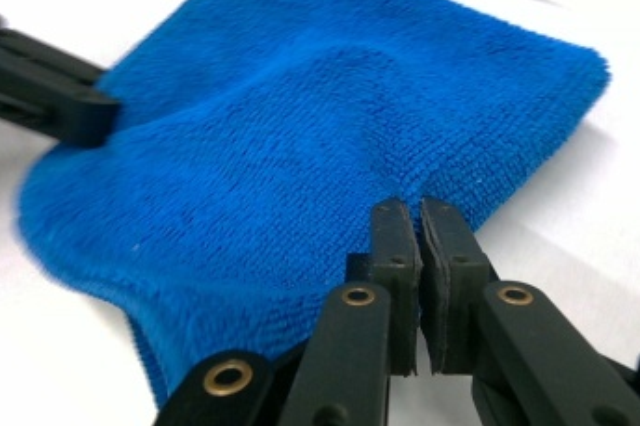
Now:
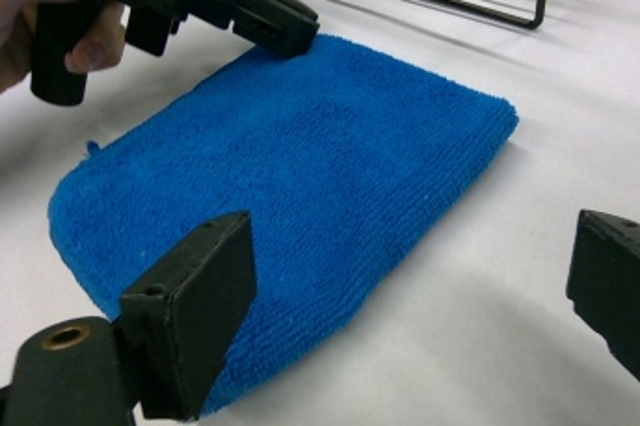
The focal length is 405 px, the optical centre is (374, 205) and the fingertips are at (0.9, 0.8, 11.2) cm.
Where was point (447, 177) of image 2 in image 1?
[513, 153]
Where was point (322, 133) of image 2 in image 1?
[351, 89]
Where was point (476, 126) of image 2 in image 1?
[554, 86]
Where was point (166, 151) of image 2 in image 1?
[147, 119]
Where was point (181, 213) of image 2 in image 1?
[181, 197]
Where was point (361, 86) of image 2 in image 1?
[396, 35]
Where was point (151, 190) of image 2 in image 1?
[140, 171]
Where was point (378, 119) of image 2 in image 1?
[420, 75]
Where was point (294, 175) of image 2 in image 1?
[323, 148]
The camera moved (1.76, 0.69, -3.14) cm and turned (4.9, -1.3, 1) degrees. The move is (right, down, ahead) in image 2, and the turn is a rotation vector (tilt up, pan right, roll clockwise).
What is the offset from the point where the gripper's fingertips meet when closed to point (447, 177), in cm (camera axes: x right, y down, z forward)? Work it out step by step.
Same point in image 1: (513, 153)
Lens distortion: small
Without the rotation = (513, 153) rotated by (-4.9, 1.3, -1) degrees = (522, 185)
Shift in x = 522 - 447 = 75 px
Pixels from centre = 522 - 374 = 148 px
Depth = (focal length * move right - pixels from centre * move ahead) / shift = (405 * 1.76 - 148 * (-3.14)) / 75 = (712.8 - (-464.72)) / 75 = 1177.52 / 75 = 15.7 cm
Right of the camera = (x - centre x) * depth / focal length = (447 - 374) * 15.7 / 405 = 2.8 cm
Down from the camera = (y - centre y) * depth / focal length = (177 - 205) * 15.7 / 405 = -1.1 cm
From the fingertips = (right, down, depth) - fingertips = (2.8, -1.1, 15.7) - (0.9, 0.8, 11.2) = (1.9, -1.9, 4.5) cm
Is that point where the fingertips would close? no
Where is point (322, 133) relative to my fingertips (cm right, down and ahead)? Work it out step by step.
Same point in image 1: (351, 89)
Lens distortion: small
Without the rotation = (351, 89) rotated by (-4.9, 1.3, -1) degrees = (359, 126)
Shift in x = 359 - 322 = 37 px
Pixels from centre = 359 - 374 = -15 px
Depth = (focal length * move right - pixels from centre * move ahead) / shift = (405 * 1.76 - (-15) * (-3.14)) / 37 = (712.8 - 47.1) / 37 = 665.7 / 37 = 18.0 cm
Right of the camera = (x - centre x) * depth / focal length = (322 - 374) * 18.0 / 405 = -2.3 cm
Down from the camera = (y - centre y) * depth / focal length = (133 - 205) * 18.0 / 405 = -3.2 cm
From the fingertips = (right, down, depth) - fingertips = (-2.3, -3.2, 18.0) - (0.9, 0.8, 11.2) = (-3.2, -4.0, 6.8) cm
Is that point where the fingertips would close? no
